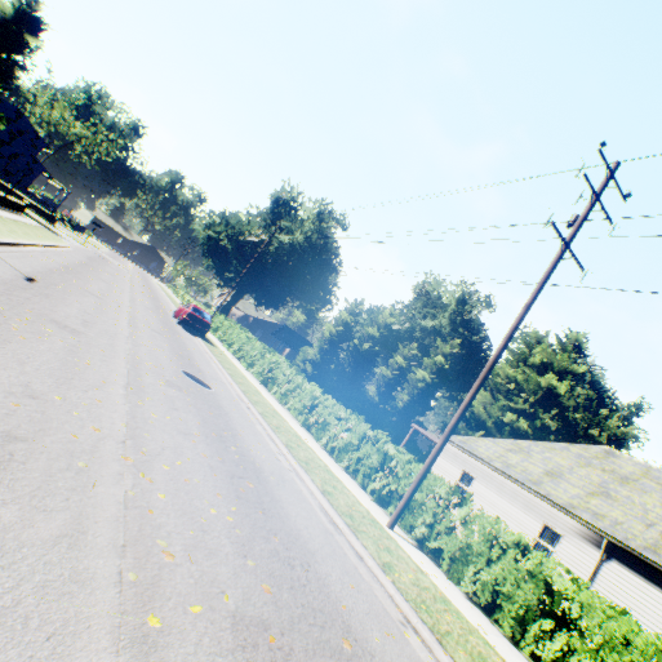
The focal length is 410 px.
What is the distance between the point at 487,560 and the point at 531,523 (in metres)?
10.4

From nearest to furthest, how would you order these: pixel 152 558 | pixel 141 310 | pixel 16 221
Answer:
pixel 152 558 < pixel 141 310 < pixel 16 221

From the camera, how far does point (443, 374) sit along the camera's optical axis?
5255 centimetres

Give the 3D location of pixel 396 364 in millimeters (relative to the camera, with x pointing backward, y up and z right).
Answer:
(-50784, -4237, 8339)

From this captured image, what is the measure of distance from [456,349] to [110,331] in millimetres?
47849

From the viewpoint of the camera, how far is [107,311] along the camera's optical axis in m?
15.1

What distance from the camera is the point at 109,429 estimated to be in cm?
596

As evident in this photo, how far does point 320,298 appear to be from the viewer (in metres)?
72.0

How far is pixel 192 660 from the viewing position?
119 inches

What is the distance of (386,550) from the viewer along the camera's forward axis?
818 cm

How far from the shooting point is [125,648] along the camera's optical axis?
281 cm

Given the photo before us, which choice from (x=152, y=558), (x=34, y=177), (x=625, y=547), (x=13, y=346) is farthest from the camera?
(x=34, y=177)

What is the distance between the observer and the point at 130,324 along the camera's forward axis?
51.2 ft

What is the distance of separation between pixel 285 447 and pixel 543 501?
12.4m

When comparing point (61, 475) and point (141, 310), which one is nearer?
point (61, 475)

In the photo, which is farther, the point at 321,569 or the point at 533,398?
the point at 533,398

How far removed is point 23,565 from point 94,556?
555 mm

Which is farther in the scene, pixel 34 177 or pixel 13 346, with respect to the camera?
pixel 34 177

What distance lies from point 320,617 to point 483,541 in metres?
5.83

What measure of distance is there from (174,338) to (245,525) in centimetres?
1537

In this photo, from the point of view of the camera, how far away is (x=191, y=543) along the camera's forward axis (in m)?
4.46

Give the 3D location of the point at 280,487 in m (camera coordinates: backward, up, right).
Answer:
(-8.27, -3.14, -0.98)

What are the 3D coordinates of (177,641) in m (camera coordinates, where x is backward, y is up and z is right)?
(-3.11, -2.34, -1.14)
